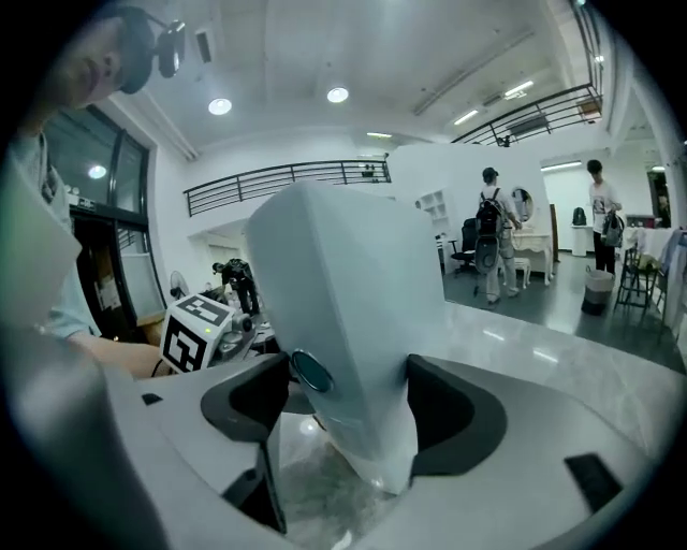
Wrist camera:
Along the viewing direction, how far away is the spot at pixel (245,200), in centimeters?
About 354.8cm.

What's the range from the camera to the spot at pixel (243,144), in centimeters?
About 338.5cm.

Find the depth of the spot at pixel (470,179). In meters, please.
About 2.496m.

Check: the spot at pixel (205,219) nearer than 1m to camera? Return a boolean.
False

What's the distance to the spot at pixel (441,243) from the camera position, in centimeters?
About 313.7cm.

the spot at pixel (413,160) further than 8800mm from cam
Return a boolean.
False

